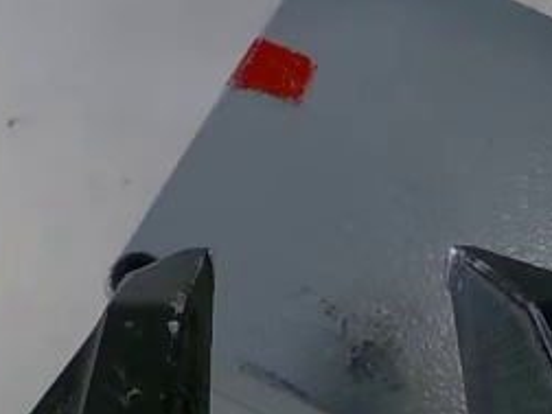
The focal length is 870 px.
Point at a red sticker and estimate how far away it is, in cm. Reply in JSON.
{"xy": [272, 73], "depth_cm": 13.4}
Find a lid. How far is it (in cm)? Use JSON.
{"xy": [443, 145], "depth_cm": 13.0}
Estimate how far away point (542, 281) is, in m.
0.082
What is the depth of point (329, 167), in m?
0.127
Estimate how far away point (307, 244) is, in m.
0.121
